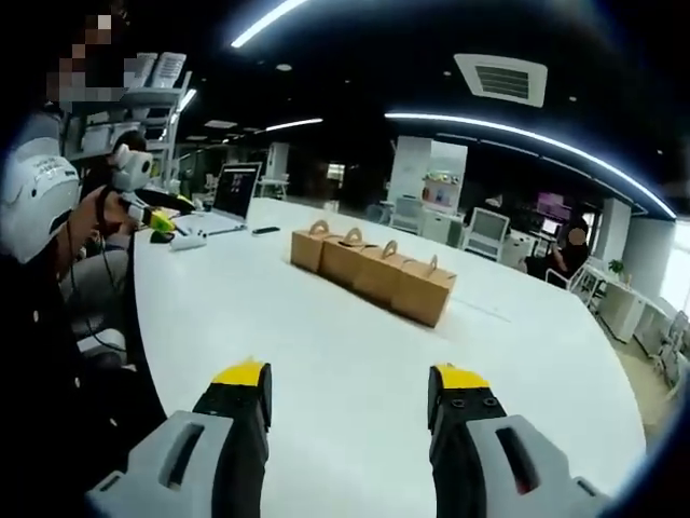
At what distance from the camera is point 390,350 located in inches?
12.61

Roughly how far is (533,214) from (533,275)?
2751 millimetres

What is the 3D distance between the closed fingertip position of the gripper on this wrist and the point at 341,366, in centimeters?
17.3

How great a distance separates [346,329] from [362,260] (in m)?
0.156

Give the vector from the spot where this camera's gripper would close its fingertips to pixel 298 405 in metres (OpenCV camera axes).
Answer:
(-0.067, 0.102, 0.080)

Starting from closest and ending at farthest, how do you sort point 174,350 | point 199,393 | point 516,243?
point 199,393
point 174,350
point 516,243

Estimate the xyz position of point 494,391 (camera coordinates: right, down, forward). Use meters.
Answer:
(0.207, 0.187, 0.238)

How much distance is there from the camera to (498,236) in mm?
2187

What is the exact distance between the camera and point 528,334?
37.9 centimetres

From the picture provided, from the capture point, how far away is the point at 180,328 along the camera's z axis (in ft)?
0.876

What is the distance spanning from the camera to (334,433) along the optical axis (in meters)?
0.181

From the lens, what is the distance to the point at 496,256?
223.9 cm

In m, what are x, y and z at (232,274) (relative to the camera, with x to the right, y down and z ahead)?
(-0.264, 0.031, 0.466)

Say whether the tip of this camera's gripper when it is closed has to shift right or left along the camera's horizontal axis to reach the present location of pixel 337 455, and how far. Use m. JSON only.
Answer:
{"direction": "left", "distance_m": 0.022}

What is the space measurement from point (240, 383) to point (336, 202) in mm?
5715

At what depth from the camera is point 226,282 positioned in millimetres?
429

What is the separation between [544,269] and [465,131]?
3663 millimetres

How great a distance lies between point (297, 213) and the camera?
50.58 inches

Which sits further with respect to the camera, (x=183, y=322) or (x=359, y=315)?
(x=359, y=315)

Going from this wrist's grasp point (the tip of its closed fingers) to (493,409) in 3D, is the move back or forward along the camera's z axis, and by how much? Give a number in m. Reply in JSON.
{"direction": "back", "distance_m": 0.067}

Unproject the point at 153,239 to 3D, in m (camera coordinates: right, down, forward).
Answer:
(-0.650, -0.072, 0.546)

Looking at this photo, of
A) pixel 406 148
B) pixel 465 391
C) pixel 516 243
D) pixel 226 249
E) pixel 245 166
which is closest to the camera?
pixel 465 391

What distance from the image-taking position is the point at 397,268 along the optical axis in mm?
417

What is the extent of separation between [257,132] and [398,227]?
4.619 metres

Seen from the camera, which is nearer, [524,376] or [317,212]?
[524,376]

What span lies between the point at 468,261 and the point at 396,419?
80.3 cm

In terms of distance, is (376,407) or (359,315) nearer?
(376,407)
